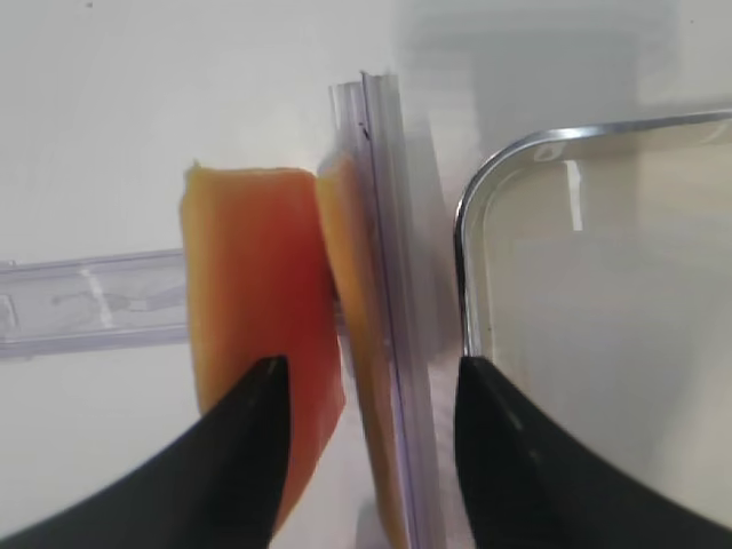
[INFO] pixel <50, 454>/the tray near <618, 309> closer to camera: The tray near <618, 309>
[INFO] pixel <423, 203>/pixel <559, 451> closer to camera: Pixel <559, 451>
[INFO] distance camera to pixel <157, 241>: 20.6 centimetres
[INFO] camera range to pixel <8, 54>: 19.8 centimetres
